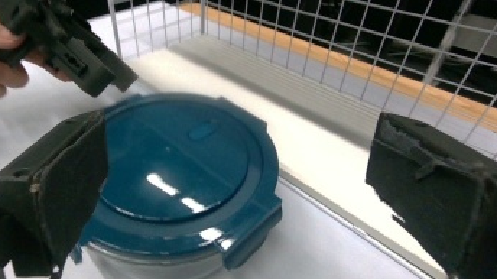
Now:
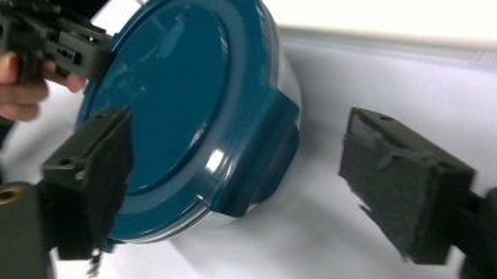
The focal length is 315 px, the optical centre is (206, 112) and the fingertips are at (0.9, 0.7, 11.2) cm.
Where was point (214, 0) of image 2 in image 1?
[243, 131]
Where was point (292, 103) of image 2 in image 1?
[280, 214]
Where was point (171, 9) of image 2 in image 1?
[206, 111]
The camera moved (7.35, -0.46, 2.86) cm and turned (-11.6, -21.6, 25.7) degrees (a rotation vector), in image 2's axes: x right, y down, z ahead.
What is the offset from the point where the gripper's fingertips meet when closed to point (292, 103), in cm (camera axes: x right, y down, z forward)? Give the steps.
Same point in image 1: (280, 214)
Lens distortion: small
Without the rotation = (280, 214) rotated by (11.6, 21.6, -25.7) degrees = (447, 84)
Parallax in x = 447 - 292 = 155 px
Pixels from centre = 447 - 206 = 241 px
Depth = (focal length * move right - pixels from centre * move ahead) / parallax = (315 * 7.35 - 241 * 2.86) / 155 = (2315.25 - 689.26) / 155 = 1625.99 / 155 = 10.5 cm
Right of the camera = (x - centre x) * depth / focal length = (292 - 206) * 10.5 / 315 = 2.9 cm
Down from the camera = (y - centre y) * depth / focal length = (103 - 112) * 10.5 / 315 = -0.3 cm
From the fingertips = (right, down, depth) - fingertips = (2.9, -0.3, 10.5) - (0.9, 0.7, 11.2) = (2.0, -1.0, -0.7) cm
Between the fingers? maybe
